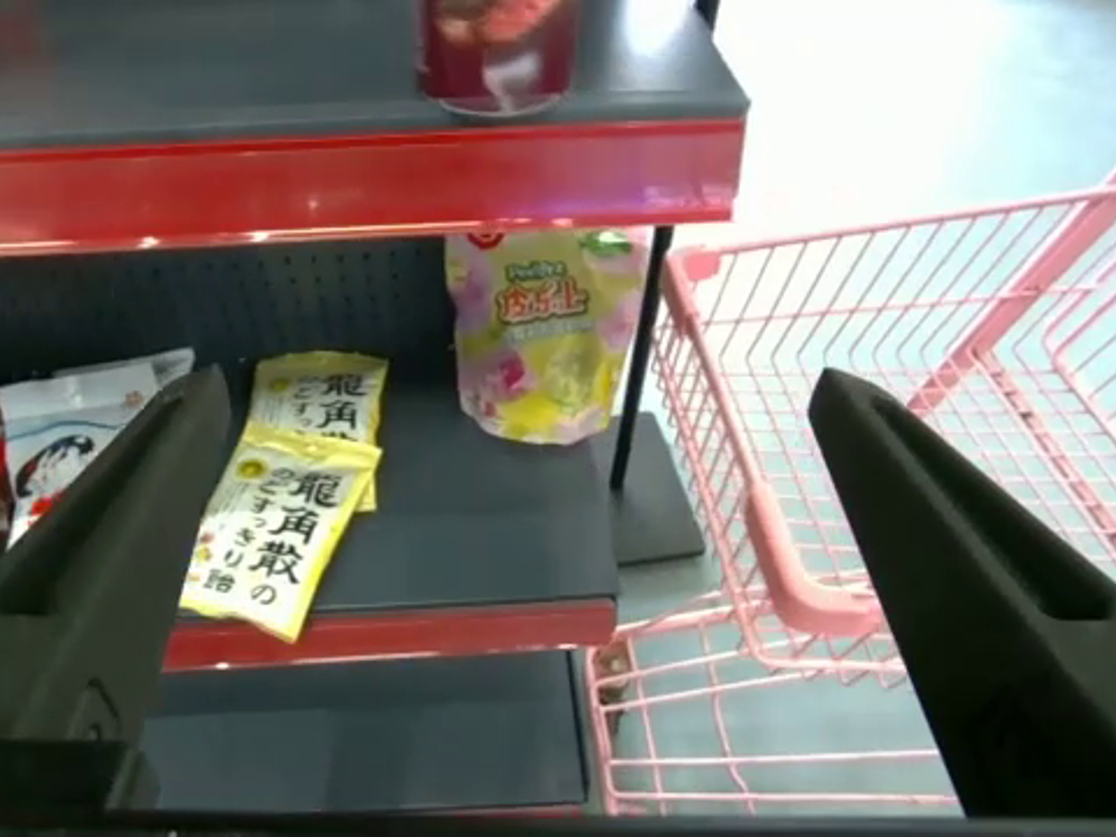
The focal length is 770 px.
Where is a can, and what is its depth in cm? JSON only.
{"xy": [498, 45], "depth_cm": 27.6}
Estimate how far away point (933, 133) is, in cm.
227.8
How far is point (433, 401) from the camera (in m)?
0.763
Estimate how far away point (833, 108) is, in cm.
238.1
